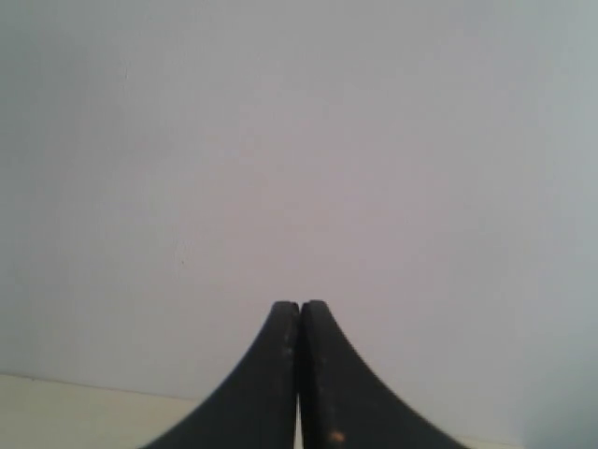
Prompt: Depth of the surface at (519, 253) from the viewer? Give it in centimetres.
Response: About 50.7 cm.

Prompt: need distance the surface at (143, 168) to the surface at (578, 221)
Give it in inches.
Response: About 17.9 in.

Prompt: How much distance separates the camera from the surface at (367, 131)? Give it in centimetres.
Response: About 44.5 cm.

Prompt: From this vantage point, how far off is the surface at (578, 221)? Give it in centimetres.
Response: About 49.7 cm.

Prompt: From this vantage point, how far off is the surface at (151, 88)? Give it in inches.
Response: About 16.3 in.

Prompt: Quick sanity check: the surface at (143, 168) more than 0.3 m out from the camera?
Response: Yes.

